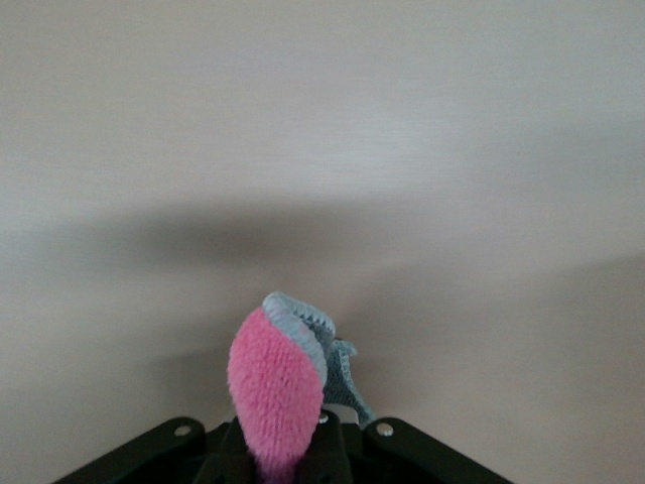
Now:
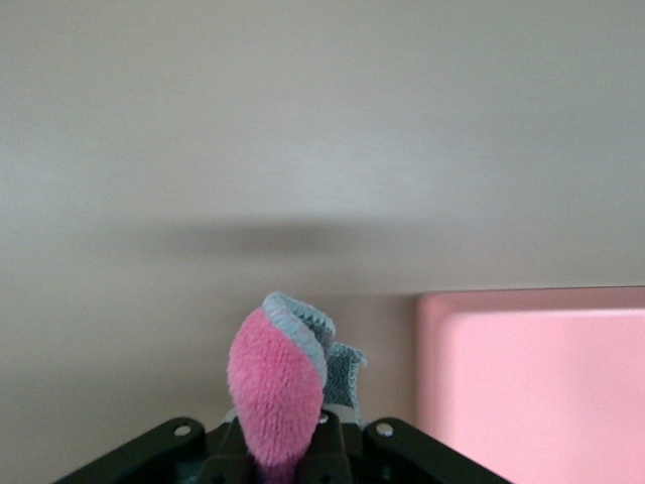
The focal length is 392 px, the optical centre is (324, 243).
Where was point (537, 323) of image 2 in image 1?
out of view
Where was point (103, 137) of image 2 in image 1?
[180, 24]
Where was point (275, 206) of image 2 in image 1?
[523, 107]
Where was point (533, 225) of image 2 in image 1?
out of view
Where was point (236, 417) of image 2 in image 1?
on the gripper
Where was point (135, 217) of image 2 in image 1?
[266, 170]
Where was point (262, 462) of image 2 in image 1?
on the gripper
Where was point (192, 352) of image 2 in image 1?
[404, 399]
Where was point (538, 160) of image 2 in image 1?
out of view
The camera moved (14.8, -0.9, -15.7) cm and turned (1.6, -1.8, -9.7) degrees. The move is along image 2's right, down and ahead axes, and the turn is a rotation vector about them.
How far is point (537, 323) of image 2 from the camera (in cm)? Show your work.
Same point in image 1: out of view, so can't triangulate
Depth ≈ 33.6 cm
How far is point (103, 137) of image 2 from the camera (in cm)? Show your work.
Same point in image 1: (180, 24)
Lens distortion: small
Without the rotation = (180, 24) rotated by (-1.6, 1.8, 9.7) degrees = (233, 21)
Shift in x = 233 - 103 = 130 px
Pixels from centre = 233 - 324 = -91 px
Depth = (focal length * move right - pixels from centre * move ahead) / shift = (392 * 14.8 - (-91) * (-15.7)) / 130 = (5801.6 - 1428.7) / 130 = 4372.9 / 130 = 33.6 cm
